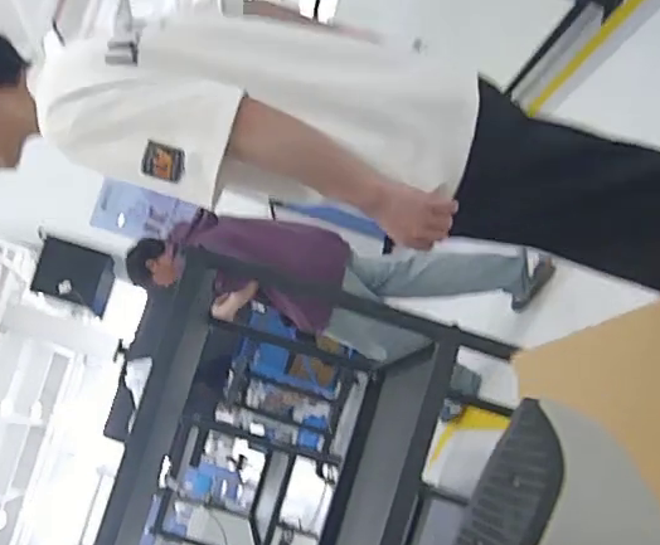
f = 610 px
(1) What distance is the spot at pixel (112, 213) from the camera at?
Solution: Close to 351.0 centimetres.
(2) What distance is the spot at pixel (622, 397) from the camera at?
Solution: Close to 24.8 centimetres.
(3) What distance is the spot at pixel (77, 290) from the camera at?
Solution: Close to 349.5 centimetres.
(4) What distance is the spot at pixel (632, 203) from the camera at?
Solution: Close to 100.1 centimetres.
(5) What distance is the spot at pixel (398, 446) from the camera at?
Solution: Close to 78.9 centimetres.
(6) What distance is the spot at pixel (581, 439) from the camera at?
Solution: Close to 8.8 centimetres.
